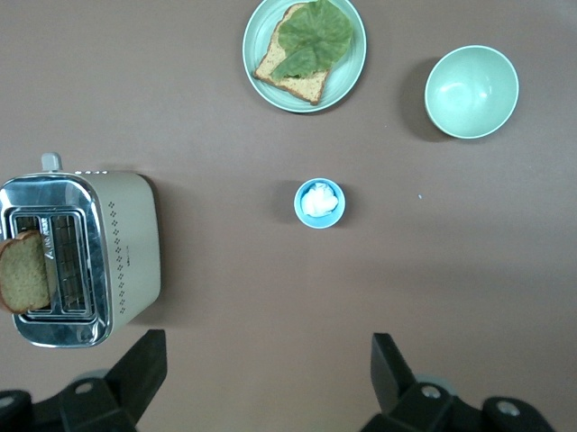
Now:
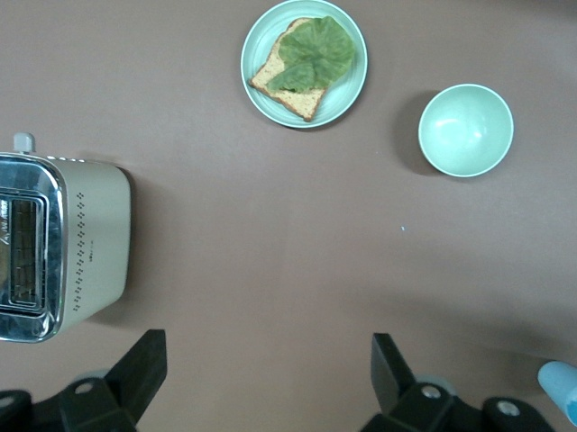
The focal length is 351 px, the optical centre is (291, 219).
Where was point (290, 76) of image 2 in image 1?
[293, 63]
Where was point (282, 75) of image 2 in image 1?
[285, 63]
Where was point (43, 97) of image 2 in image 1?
[58, 117]
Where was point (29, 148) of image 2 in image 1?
[56, 167]
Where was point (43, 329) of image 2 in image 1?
[93, 335]
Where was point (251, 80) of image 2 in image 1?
[255, 72]
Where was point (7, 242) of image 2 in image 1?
[52, 256]
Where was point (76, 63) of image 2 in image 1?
[84, 79]
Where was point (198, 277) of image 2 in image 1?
[229, 269]
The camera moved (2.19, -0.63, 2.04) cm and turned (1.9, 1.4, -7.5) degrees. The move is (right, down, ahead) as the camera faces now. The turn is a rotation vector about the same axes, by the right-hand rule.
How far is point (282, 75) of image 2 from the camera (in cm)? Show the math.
In image 1: (285, 63)
Lens distortion: small
Corrected for the turn = (285, 63) rotated by (-1.9, -1.4, 7.5) degrees = (296, 77)
Parallax in x = 296 - 282 = 14 px
Pixels from centre = 296 - 291 = 5 px
Depth = (focal length * move right - pixels from centre * move ahead) / parallax = (351 * 2.19 - 5 * 2.04) / 14 = (768.69 - 10.2) / 14 = 758.49 / 14 = 54.2 cm
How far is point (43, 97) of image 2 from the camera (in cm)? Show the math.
In image 1: (58, 117)
Lens distortion: small
Corrected for the turn = (58, 117) rotated by (-1.9, -1.4, 7.5) degrees = (63, 98)
Parallax in x = 63 - 43 = 20 px
Pixels from centre = 63 - 291 = -228 px
Depth = (focal length * move right - pixels from centre * move ahead) / parallax = (351 * 2.19 - (-228) * 2.04) / 20 = (768.69 - (-465.12)) / 20 = 1233.81 / 20 = 61.7 cm
